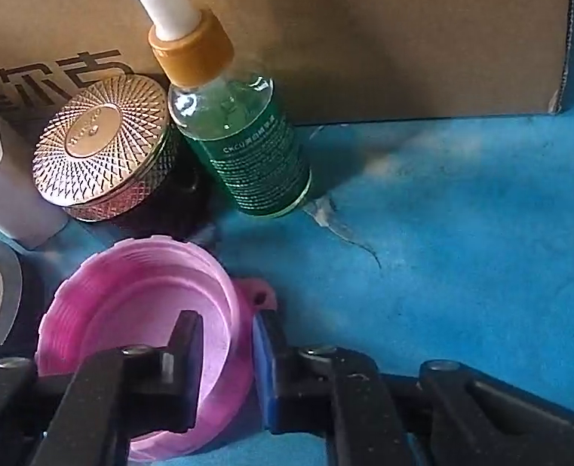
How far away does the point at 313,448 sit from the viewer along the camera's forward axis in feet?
0.546

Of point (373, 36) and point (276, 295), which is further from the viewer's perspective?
point (276, 295)

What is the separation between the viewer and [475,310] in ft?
0.568

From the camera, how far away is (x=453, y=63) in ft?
0.593

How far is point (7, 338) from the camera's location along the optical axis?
203 mm

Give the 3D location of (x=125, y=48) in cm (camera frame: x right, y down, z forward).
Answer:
(-5.9, -6.8, 19.6)

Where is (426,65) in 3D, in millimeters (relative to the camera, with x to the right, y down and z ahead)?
(49, -56, 184)

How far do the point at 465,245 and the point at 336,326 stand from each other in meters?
0.051

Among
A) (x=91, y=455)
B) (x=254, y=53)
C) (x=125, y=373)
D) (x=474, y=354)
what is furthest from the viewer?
(x=254, y=53)

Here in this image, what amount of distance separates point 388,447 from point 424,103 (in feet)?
0.519

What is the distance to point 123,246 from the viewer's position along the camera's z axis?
0.174 meters

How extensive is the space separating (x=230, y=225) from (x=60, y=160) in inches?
2.69

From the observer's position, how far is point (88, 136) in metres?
0.194

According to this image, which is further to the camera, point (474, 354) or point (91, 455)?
point (474, 354)

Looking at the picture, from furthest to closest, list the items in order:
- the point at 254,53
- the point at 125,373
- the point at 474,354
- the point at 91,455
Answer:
the point at 254,53
the point at 474,354
the point at 125,373
the point at 91,455

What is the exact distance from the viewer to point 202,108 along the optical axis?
164mm

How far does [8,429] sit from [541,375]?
14.6cm

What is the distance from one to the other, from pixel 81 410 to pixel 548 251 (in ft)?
0.507

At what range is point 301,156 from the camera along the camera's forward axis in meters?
0.204

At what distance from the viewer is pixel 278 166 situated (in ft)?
0.623

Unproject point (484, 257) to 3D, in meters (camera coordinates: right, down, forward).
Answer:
(0.066, 0.009, 0.180)

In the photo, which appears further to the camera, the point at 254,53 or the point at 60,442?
the point at 254,53

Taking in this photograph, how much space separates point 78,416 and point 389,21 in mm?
146
